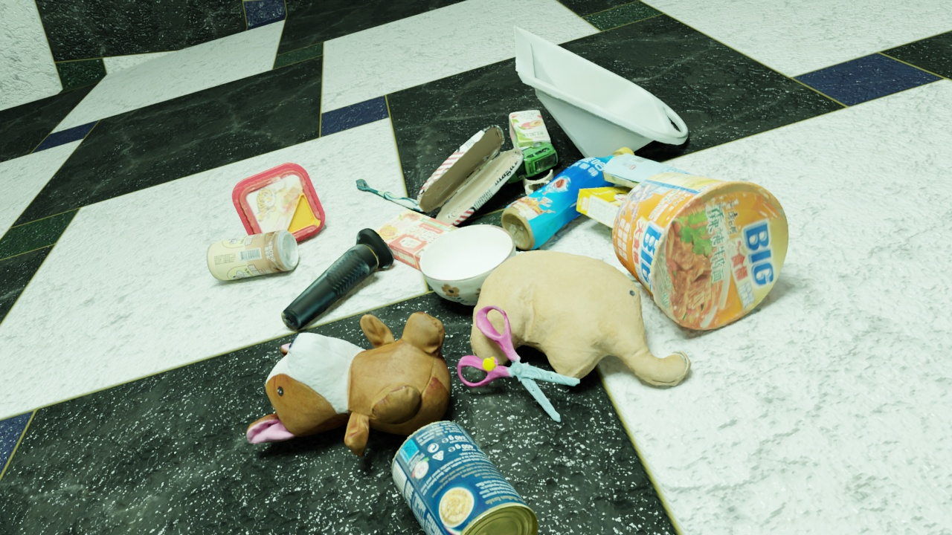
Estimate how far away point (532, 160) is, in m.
1.01
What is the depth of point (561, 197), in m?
0.87
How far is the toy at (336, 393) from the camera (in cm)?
66.1
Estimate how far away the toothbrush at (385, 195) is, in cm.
107.6
